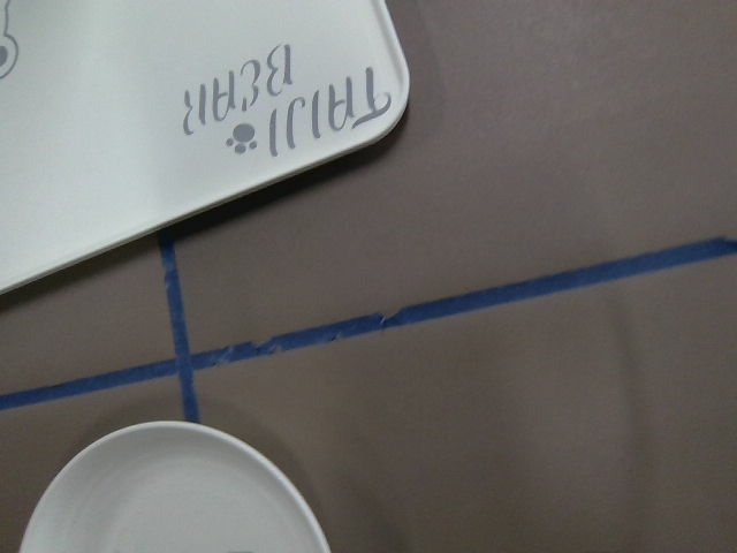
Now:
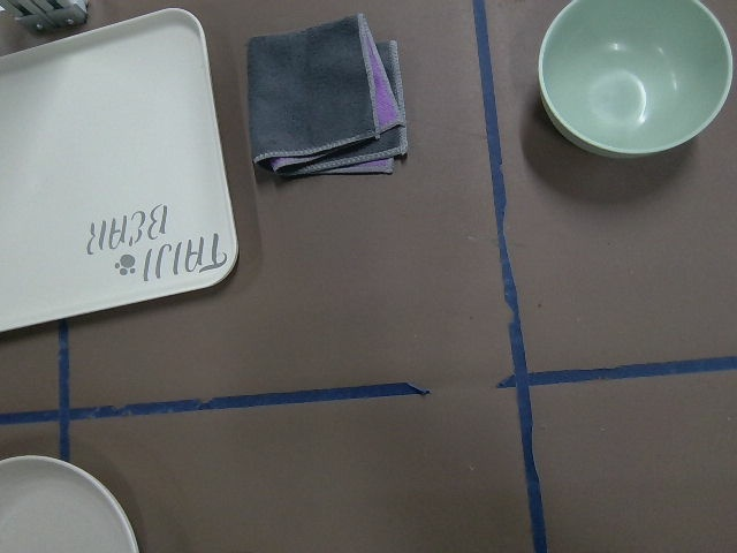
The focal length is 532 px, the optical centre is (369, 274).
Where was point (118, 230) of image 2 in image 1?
[223, 94]
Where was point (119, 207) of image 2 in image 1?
[221, 62]
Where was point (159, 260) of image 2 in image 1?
[290, 123]
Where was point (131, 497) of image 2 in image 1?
[300, 469]
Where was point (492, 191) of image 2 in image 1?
out of view
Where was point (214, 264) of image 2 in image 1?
[373, 112]
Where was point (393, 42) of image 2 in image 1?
out of view
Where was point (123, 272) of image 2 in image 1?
[240, 149]
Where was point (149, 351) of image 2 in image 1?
[294, 256]
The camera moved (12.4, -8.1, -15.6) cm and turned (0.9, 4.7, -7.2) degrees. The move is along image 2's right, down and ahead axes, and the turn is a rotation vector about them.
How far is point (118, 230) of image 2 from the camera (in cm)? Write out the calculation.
In image 1: (223, 94)
Lens distortion: small
Without the rotation = (223, 94) rotated by (-0.9, -4.7, 7.2) degrees = (200, 79)
Parallax in y = 79 - 230 = -151 px
Pixels from centre = 79 - 274 = -195 px
Depth = (focal length * move down - pixels from centre * move ahead) / parallax = (532 * (-8.1) - (-195) * (-15.6)) / (-151) = (-4309.2 - 3042) / (-151) = -7351.2 / (-151) = 48.7 cm
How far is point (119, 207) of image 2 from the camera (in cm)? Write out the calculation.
In image 1: (221, 62)
Lens distortion: small
Without the rotation = (221, 62) rotated by (-0.9, -4.7, 7.2) degrees = (202, 47)
Parallax in y = 47 - 207 = -160 px
Pixels from centre = 47 - 274 = -227 px
Depth = (focal length * move down - pixels from centre * move ahead) / parallax = (532 * (-8.1) - (-227) * (-15.6)) / (-160) = (-4309.2 - 3541.2) / (-160) = -7850.4 / (-160) = 49.1 cm
